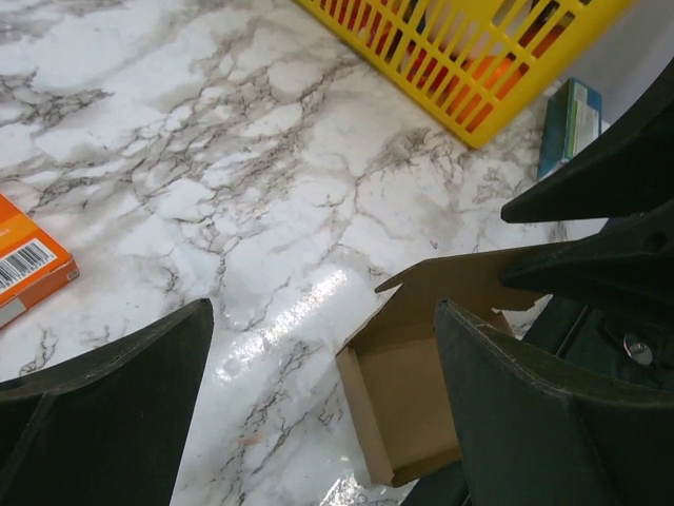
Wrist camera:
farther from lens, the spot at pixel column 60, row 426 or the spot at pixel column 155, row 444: spot at pixel column 155, row 444
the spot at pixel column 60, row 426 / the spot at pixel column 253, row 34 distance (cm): 45.5
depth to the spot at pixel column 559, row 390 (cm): 7.0
